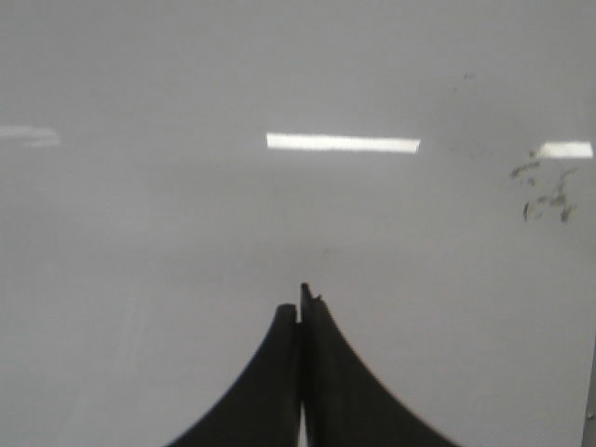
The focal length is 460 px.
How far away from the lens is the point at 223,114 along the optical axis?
0.362m

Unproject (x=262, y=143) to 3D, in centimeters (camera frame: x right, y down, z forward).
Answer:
(-2.6, -5.5, 36.3)

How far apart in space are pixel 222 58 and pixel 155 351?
245mm

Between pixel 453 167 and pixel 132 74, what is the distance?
0.855ft

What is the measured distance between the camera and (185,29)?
13.98 inches

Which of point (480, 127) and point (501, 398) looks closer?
point (480, 127)

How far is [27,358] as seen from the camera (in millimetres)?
389

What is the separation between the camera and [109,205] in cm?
37.3

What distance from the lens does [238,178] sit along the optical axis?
0.367 metres

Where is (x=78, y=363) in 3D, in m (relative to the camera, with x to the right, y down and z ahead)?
(-0.182, 0.127, 0.389)

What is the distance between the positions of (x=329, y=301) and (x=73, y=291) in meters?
0.212

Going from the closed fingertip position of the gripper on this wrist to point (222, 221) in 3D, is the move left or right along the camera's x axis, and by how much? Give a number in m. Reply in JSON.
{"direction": "left", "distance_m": 0.062}

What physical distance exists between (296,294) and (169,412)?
150 mm

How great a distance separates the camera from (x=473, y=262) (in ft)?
1.214

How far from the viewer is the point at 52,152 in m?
0.369

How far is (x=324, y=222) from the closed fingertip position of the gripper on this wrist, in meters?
0.255

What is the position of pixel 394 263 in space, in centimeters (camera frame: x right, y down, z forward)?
(8.0, 4.1, 37.2)

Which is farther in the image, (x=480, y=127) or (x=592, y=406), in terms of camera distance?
(x=592, y=406)

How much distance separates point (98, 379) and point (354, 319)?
222 mm

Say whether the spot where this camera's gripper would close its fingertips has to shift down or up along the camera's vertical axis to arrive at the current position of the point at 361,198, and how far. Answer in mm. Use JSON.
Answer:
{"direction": "up", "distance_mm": 43}

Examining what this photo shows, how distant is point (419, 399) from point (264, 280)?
0.540ft

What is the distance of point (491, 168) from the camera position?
36.0cm

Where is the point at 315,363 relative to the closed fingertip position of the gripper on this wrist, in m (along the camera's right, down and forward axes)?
(0.001, -0.004, -0.031)

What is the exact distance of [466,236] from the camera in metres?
0.367
